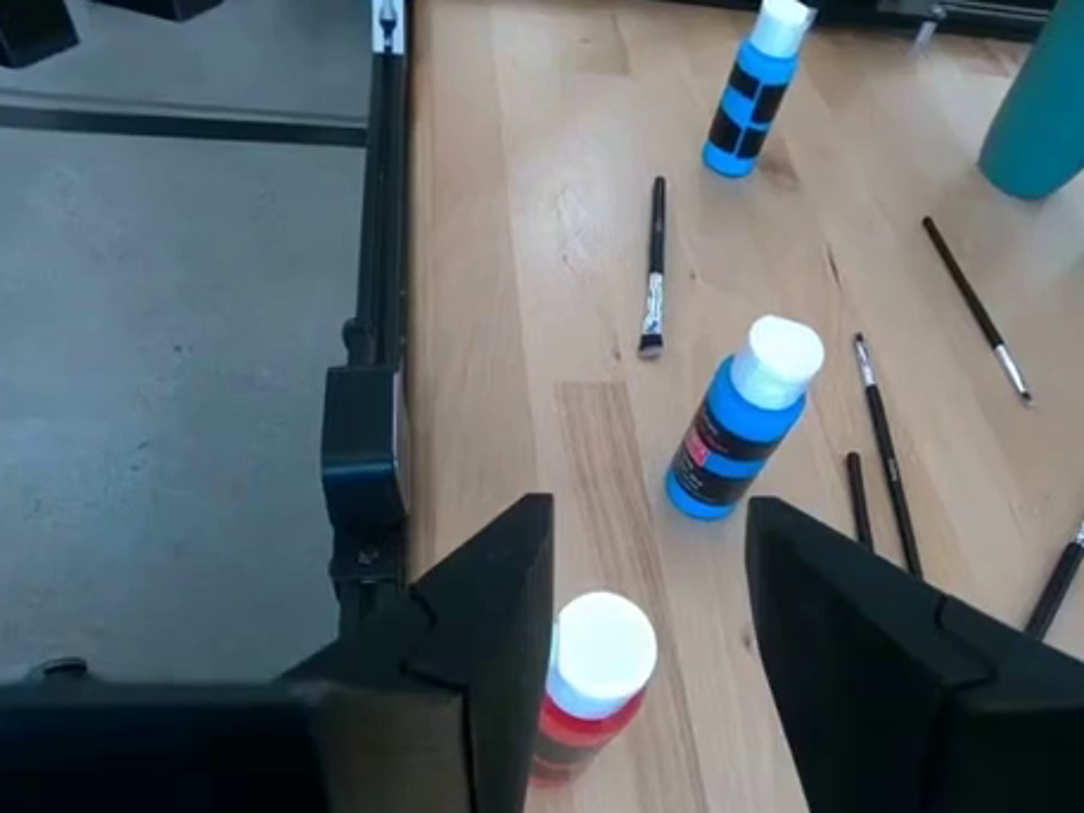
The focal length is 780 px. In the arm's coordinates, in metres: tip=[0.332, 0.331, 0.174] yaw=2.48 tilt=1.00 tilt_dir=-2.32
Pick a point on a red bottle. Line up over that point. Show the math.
Red bottle: at (589, 679)
Spot straight below the gripper: (578, 711)
Gap right in the image ≈ 0.001 m
Gap up in the image ≈ 0.006 m
Image right, in the arm's axes = (cos(yaw), sin(yaw)) = (cos(2.48), sin(2.48)) = (-0.789, 0.614)
Image up, in the arm's axes = (-sin(yaw), cos(yaw)) = (-0.614, -0.789)
Move = gap right × image right + gap up × image up = 0.001 × (-0.789, 0.614) + 0.006 × (-0.614, -0.789) = (-0.004, -0.004) m
New position = tip + move = (0.332, 0.331) + (-0.004, -0.004) = (0.328, 0.327) m
Distance to move = √((-0.004)² + (-0.004)²) = 0.006 m
Lined up before moving (within 0.02 m)? 0.006 < 0.02, so yes
